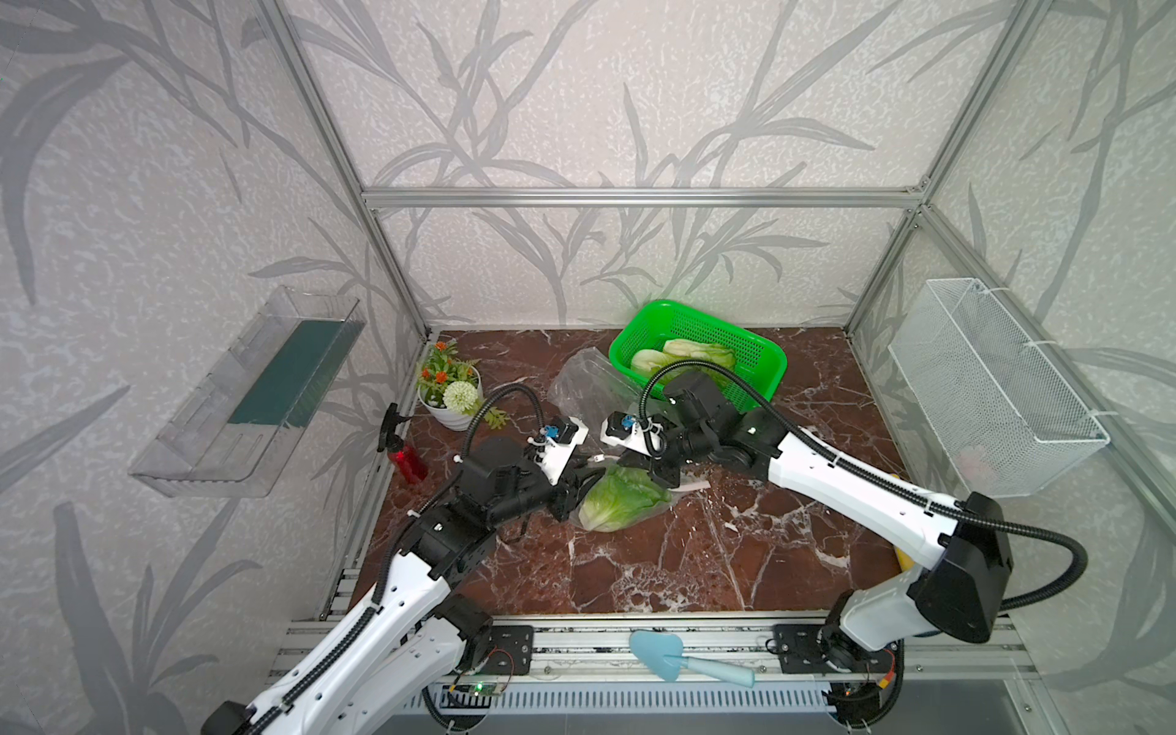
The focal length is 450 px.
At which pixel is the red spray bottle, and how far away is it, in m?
(413, 468), 0.916 m
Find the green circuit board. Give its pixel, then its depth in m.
(475, 689), 0.716 m
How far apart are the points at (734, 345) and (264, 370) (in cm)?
94.4
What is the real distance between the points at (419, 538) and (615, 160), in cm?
77.2
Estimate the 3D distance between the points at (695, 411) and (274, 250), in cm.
73.2
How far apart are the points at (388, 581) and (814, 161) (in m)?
1.023
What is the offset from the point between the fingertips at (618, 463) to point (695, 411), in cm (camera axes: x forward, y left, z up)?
-14.4, -10.2, 9.8
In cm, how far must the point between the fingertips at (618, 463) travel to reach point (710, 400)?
22.7
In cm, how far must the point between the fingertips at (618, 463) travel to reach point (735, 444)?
24.7
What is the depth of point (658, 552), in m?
0.858
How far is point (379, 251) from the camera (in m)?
1.034
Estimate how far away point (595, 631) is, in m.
0.780
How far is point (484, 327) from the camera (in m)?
1.249
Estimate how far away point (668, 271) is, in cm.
114.0
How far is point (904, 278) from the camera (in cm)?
106.1
